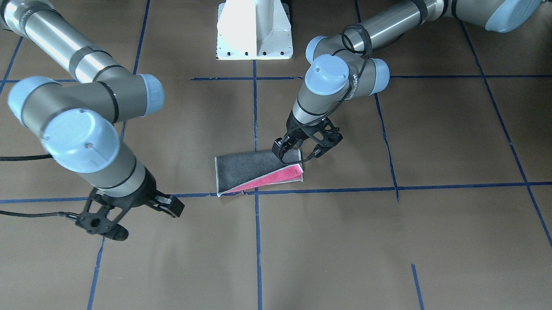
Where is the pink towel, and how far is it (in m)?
(237, 172), 0.850 m
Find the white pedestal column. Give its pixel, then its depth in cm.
(247, 29), 100.5 cm
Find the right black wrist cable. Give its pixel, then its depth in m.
(74, 216), 0.489 m
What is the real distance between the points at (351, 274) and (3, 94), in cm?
116.2
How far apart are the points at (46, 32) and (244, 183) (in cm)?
53.0
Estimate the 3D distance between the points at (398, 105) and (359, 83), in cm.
44.0
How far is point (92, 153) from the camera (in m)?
0.38
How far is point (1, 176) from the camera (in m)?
0.82
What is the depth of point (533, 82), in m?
1.04
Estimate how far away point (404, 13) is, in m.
0.72
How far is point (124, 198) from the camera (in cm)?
50.3
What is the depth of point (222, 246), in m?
0.78
